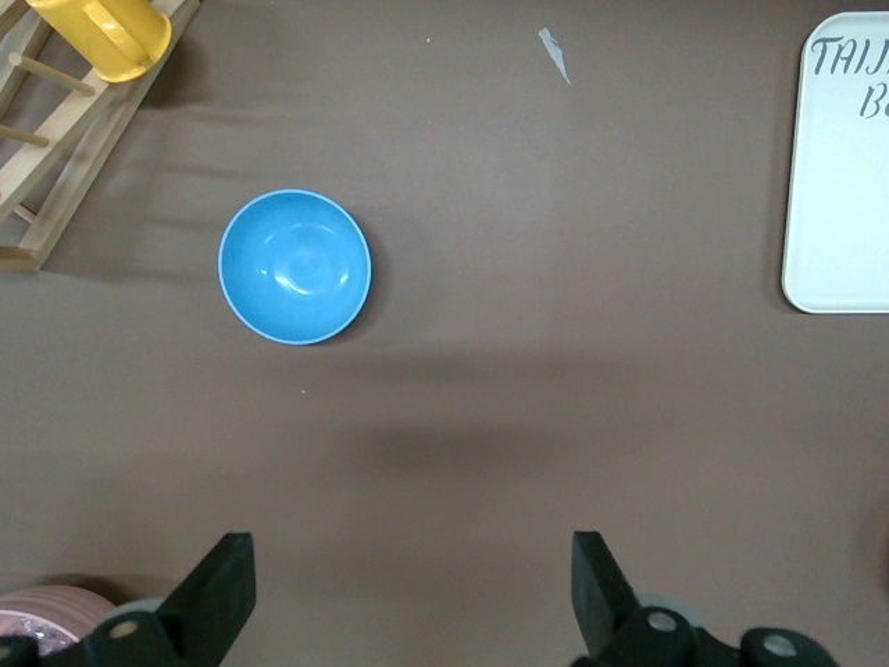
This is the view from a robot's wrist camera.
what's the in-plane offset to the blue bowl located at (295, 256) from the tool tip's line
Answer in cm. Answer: Shift it 13.5 centimetres to the left and 11.0 centimetres up.
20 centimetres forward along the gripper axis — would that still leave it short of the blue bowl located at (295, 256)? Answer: yes
